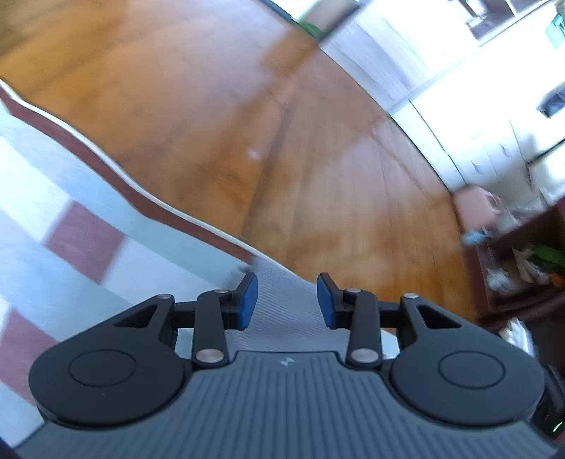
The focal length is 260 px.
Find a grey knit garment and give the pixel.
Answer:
(286, 311)

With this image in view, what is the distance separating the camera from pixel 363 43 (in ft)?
2.896

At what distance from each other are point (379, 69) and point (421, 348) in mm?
1215

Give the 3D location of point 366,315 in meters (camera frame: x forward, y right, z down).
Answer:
(0.084, 0.028, 0.029)

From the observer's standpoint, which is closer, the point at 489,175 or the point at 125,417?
the point at 125,417

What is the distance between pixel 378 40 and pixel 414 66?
7.79 inches

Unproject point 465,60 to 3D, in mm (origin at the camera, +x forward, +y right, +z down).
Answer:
(780, 801, -746)

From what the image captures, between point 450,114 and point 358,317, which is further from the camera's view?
point 450,114

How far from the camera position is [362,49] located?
0.902 m

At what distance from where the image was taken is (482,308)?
0.779 m

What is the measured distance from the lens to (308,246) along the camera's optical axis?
1.255ft

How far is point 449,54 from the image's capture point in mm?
790

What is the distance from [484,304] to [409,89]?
97.2 cm

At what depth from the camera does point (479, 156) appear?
1116 mm

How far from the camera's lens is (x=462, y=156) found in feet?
3.791

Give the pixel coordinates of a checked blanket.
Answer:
(53, 198)

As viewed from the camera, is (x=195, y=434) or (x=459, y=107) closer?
(x=195, y=434)

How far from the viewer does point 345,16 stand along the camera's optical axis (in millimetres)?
848

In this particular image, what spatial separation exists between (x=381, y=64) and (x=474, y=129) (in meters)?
0.588

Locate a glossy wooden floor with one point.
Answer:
(318, 159)
